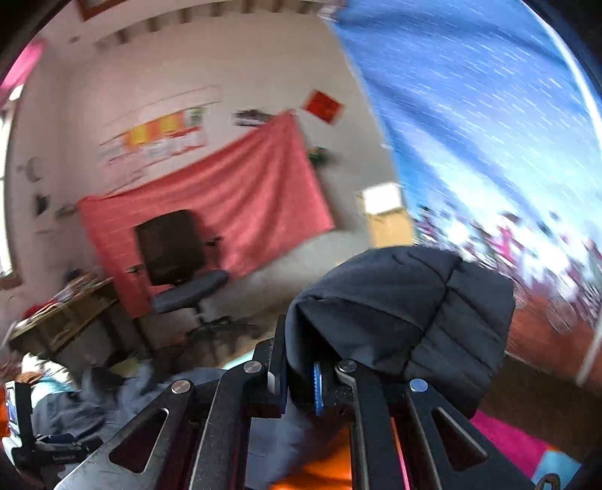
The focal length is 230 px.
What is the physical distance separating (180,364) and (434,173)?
1.786 metres

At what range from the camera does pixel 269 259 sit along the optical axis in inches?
72.68

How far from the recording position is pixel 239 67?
59.82 inches

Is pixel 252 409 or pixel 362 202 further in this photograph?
pixel 362 202

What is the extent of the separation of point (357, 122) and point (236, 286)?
6.296 feet

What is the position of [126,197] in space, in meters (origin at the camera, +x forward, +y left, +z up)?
(1.346, 1.303, 0.478)

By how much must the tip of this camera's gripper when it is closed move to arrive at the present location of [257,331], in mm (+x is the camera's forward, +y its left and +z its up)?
(1421, 286, -454)

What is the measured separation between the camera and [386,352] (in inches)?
3.99

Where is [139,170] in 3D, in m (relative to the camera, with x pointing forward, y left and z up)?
(1.412, 1.268, 0.713)

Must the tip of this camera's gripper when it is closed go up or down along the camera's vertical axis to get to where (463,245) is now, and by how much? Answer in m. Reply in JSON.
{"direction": "up", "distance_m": 0.089}

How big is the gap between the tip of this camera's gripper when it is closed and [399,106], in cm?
81.9

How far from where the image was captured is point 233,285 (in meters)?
1.810

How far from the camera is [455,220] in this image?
2.067ft

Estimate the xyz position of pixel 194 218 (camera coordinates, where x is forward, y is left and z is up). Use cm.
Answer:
(158.6, 78.0, 31.7)

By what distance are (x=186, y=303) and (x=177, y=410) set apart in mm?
1241

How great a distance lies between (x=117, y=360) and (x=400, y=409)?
2137 mm

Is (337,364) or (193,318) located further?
(193,318)

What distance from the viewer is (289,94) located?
1.715 metres

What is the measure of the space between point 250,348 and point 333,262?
3.452ft

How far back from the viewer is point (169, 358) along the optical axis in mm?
1453

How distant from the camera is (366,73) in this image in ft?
2.121

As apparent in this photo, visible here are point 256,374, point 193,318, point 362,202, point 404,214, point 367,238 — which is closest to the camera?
point 256,374

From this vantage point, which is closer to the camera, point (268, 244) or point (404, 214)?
point (404, 214)

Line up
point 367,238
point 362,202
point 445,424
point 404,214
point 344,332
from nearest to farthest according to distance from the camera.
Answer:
point 445,424
point 344,332
point 404,214
point 362,202
point 367,238

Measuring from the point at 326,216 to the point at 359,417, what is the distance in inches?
75.14

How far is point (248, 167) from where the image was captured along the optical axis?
168.8cm

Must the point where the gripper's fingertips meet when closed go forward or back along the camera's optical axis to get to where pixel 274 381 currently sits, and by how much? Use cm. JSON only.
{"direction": "back", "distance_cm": 5.6}
